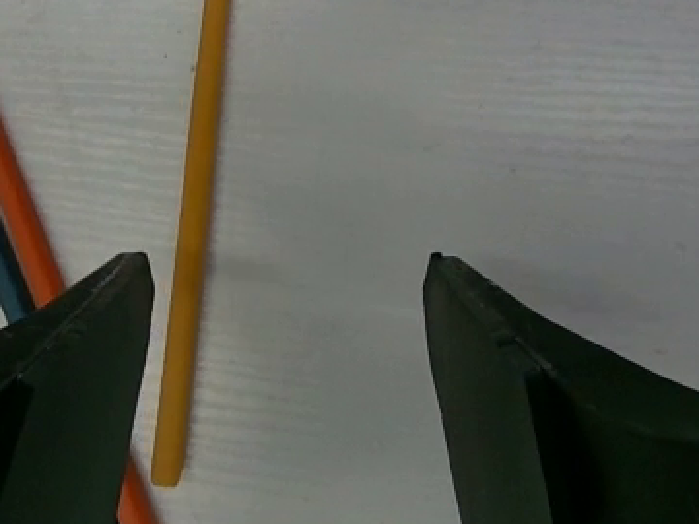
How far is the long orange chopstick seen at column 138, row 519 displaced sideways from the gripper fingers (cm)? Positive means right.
-3.6
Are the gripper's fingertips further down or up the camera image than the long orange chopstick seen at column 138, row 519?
up
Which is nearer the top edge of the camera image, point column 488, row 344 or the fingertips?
the fingertips
